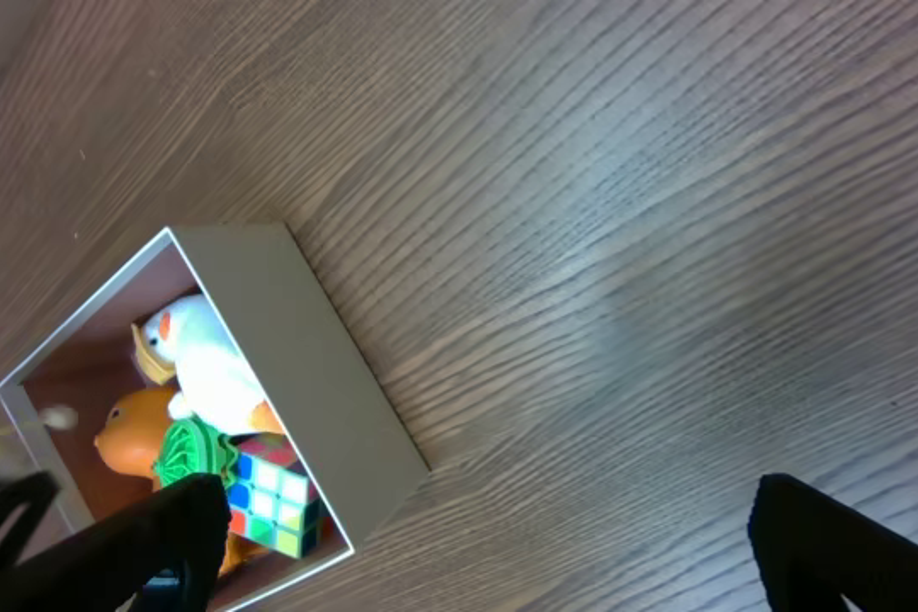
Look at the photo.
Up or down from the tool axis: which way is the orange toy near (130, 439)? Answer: down
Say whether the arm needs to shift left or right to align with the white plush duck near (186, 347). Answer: left
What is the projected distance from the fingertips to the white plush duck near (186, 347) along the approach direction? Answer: 20.2 centimetres
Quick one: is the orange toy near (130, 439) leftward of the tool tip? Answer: yep
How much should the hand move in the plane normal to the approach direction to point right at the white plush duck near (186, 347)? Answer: left 17.0 centimetres and down 8.2 centimetres
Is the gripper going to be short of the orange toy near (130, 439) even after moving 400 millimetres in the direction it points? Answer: nope
